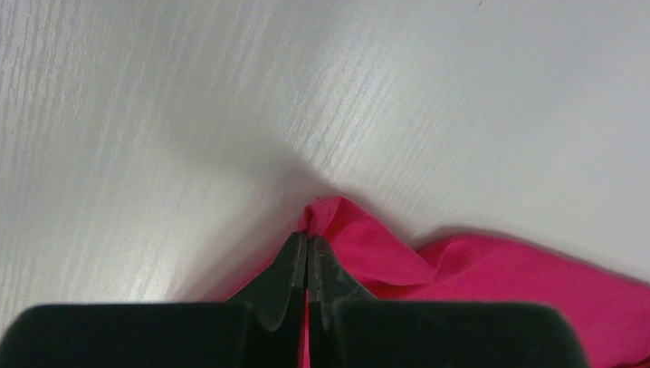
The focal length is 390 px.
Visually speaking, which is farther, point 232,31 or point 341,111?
point 341,111

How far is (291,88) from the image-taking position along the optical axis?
13.8cm

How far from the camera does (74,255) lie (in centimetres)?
15.2

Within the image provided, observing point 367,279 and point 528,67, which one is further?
point 367,279

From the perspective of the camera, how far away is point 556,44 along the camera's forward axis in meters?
0.157

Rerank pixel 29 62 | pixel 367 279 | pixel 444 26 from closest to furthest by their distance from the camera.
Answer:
pixel 29 62
pixel 444 26
pixel 367 279

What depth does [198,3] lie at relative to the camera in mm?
117

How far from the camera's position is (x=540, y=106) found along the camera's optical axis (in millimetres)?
171

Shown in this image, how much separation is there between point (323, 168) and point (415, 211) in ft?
0.180

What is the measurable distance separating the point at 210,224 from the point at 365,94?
0.081m

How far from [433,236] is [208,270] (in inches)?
4.37

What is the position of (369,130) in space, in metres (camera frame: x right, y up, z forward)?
(0.018, 0.021, 0.156)

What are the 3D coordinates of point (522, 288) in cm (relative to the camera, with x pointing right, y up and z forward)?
(12.2, -6.5, 24.2)

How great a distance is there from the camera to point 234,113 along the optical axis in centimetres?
13.8

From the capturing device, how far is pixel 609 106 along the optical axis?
0.595ft

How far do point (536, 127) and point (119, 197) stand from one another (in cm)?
17.7

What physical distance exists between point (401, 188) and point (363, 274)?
4.6cm

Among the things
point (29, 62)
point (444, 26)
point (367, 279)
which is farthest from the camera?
point (367, 279)

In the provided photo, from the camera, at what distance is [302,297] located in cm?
8.7

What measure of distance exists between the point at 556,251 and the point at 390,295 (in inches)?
4.27

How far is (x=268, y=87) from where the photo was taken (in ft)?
0.446

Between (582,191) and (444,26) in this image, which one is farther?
(582,191)

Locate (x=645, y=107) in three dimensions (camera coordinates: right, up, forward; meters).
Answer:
(0.151, 0.036, 0.188)
